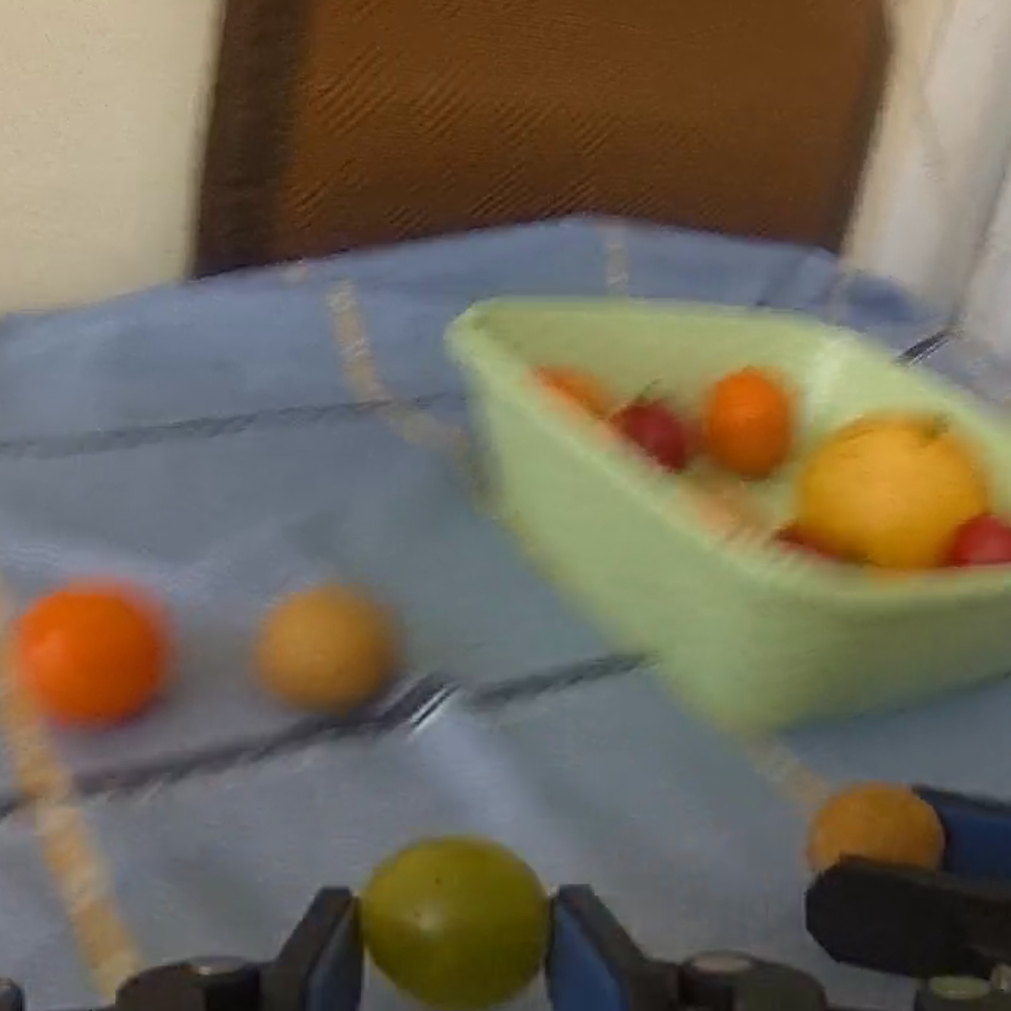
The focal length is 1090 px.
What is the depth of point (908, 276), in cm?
60.6
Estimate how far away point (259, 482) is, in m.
0.314
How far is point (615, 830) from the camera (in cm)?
21.6
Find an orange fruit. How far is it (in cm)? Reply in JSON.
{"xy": [89, 649], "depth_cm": 20.4}
